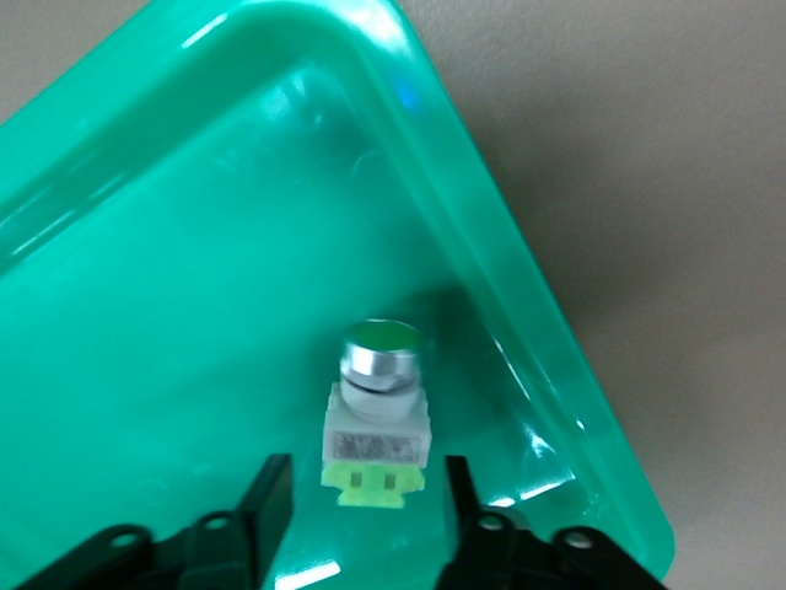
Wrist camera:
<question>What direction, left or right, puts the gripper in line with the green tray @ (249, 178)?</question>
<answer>left</answer>
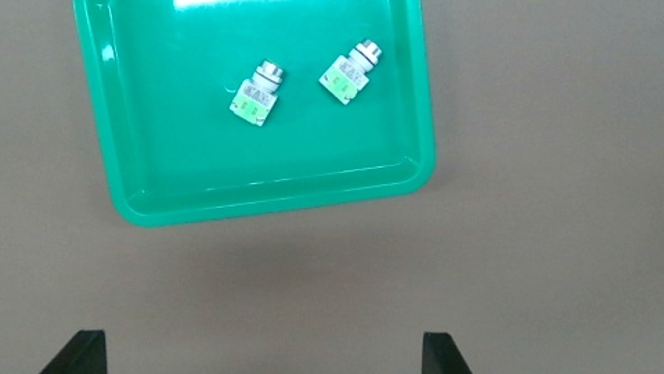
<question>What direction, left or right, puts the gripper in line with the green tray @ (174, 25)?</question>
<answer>left</answer>
